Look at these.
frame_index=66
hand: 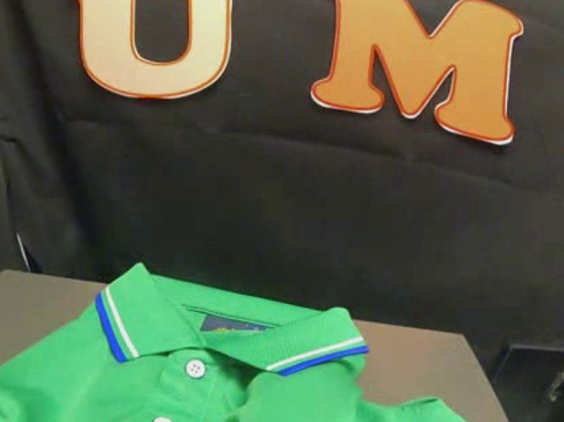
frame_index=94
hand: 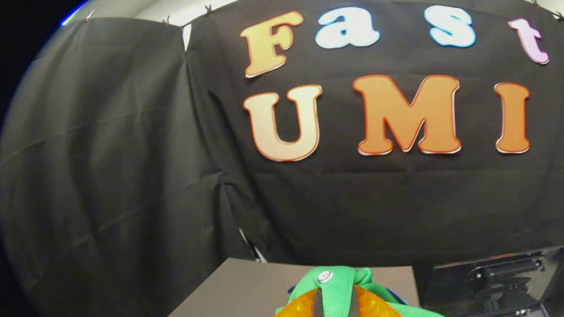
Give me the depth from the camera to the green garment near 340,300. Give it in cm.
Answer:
9.7
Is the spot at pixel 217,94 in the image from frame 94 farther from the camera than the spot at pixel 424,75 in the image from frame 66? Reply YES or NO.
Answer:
YES
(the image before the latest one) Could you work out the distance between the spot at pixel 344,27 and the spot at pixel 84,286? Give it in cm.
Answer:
67.9
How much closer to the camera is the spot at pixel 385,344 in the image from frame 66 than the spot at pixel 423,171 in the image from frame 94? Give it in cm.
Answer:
42.2
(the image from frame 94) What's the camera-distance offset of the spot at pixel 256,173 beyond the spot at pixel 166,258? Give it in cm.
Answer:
25.4
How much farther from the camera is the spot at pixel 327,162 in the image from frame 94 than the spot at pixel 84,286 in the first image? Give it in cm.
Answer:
57.1
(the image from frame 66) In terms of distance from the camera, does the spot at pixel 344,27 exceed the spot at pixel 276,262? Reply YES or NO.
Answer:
NO
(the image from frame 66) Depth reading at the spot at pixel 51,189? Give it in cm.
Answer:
91.0
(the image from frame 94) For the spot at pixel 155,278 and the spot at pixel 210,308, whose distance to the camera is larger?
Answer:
spot at pixel 155,278
